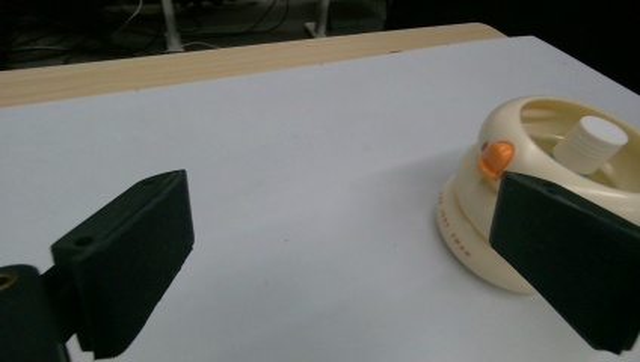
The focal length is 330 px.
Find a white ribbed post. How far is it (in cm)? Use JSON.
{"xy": [589, 144], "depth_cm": 18.6}
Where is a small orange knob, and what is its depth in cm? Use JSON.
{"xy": [497, 159], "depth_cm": 17.5}
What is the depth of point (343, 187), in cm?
26.5
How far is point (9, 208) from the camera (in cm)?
21.5
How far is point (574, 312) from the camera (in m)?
0.07
